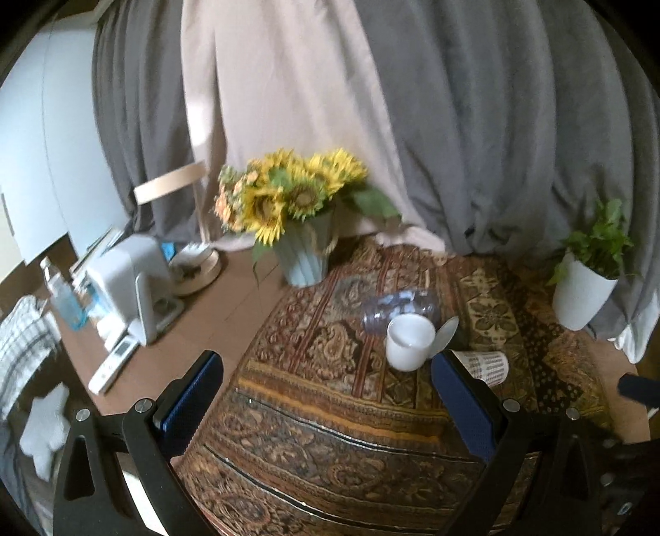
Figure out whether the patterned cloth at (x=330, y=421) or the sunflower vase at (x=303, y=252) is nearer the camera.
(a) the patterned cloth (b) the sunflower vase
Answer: a
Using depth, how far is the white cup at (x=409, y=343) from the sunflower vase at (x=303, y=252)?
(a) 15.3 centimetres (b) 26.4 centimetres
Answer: b
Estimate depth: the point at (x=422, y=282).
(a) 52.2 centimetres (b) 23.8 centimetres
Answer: a
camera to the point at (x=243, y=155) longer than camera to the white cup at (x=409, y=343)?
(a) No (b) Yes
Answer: b
